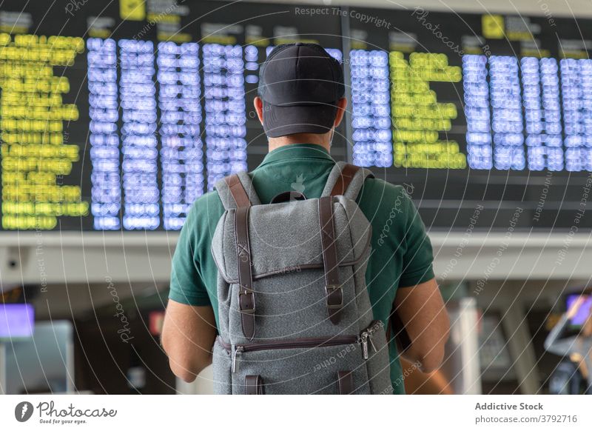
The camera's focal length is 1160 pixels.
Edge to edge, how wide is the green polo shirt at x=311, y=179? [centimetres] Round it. 51 centimetres or so.
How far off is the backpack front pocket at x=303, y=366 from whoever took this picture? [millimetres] 2216 millimetres.
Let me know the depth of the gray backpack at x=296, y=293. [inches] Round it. Roughly 87 inches.
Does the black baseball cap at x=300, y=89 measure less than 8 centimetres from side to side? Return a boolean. False
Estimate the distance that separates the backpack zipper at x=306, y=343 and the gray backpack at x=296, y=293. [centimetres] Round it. I'd say 10 centimetres.
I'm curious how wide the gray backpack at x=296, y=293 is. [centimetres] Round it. roughly 28 centimetres
